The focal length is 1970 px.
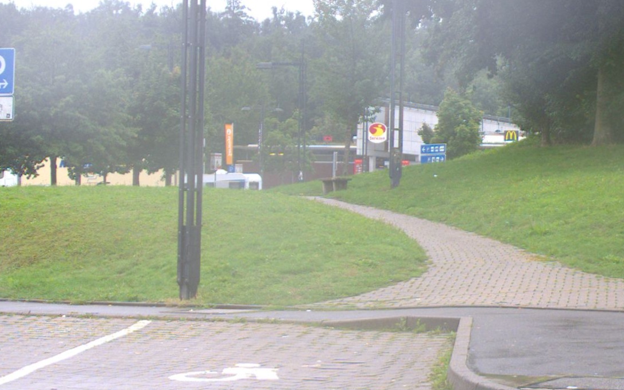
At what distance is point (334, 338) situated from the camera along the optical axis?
18752 millimetres

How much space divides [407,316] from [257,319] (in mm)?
1616

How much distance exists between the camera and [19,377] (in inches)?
632

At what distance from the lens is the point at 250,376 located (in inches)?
624

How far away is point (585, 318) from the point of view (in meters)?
18.8

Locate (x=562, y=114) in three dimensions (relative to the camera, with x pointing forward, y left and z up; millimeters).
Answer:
(53599, -6852, 2204)

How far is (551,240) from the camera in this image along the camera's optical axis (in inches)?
1148

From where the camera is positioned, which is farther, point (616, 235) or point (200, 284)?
point (616, 235)

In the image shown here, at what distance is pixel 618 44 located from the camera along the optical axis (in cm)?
4472

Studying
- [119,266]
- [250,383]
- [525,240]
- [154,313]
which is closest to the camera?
[250,383]

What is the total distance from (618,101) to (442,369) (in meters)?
31.2

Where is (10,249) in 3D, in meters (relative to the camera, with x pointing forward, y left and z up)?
(28.79, 4.40, -0.79)

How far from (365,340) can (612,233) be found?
10.8 metres

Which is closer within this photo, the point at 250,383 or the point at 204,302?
the point at 250,383

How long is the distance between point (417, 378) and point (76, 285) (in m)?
10.8

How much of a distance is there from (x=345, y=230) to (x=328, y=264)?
2580 millimetres

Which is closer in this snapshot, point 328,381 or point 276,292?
point 328,381

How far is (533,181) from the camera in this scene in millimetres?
39883

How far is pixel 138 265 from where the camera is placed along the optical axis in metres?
26.7

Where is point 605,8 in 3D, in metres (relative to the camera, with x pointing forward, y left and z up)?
(48.04, -7.20, 4.53)

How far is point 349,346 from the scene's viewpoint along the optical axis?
17855mm

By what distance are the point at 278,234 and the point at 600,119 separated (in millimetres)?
24484

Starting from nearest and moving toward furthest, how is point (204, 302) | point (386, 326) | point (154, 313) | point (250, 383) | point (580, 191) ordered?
point (250, 383)
point (386, 326)
point (154, 313)
point (204, 302)
point (580, 191)
